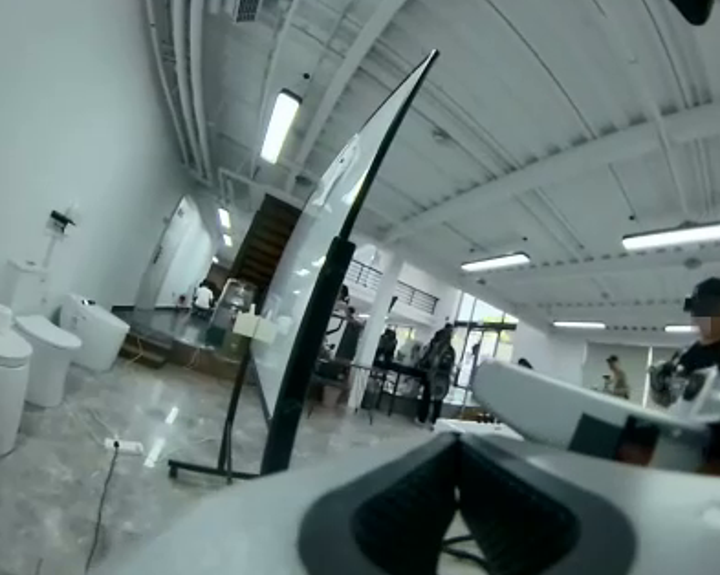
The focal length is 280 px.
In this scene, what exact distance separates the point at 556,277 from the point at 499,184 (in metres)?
2.006

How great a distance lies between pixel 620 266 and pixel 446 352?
2.536 m

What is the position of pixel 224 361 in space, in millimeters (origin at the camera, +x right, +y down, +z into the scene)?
(-1696, 882, 3378)

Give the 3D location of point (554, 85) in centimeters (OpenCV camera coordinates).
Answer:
(109.2, -129.6, 119.9)

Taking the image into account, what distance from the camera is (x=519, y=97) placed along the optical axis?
141.5 centimetres

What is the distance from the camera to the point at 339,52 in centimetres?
168.0

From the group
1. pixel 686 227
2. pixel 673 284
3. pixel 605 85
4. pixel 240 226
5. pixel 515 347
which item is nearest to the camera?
pixel 605 85

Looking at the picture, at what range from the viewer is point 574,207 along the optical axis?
2.051 metres

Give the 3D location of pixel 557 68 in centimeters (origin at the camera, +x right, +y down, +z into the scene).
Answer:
(104.6, -133.3, 109.3)

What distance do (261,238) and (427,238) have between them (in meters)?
2.948

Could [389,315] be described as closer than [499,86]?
No

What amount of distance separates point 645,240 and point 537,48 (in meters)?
1.823

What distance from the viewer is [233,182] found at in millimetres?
4134

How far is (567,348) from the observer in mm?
3703

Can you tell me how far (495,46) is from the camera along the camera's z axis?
1.179 meters

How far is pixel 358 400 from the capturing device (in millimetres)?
3891

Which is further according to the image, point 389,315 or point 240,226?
point 240,226

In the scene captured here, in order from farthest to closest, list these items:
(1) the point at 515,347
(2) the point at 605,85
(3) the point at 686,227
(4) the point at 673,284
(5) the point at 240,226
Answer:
(5) the point at 240,226 > (1) the point at 515,347 > (4) the point at 673,284 > (3) the point at 686,227 > (2) the point at 605,85

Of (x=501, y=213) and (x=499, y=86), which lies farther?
(x=501, y=213)

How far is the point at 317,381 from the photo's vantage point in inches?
145.09

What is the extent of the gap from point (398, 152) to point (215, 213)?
4379 millimetres

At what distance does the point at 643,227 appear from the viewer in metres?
1.740

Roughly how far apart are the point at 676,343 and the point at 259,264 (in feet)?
23.872
